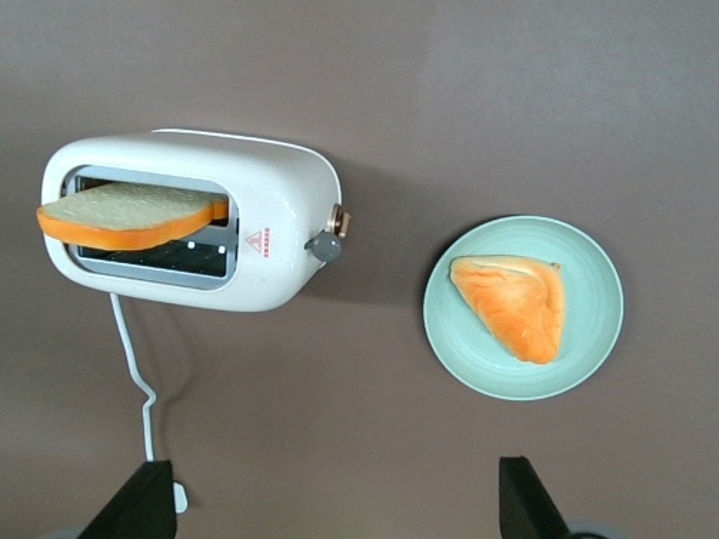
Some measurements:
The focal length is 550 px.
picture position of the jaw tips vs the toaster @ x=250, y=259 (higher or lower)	lower
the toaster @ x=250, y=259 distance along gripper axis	283 mm
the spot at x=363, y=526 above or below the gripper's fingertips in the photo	below
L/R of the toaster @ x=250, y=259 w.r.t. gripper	left
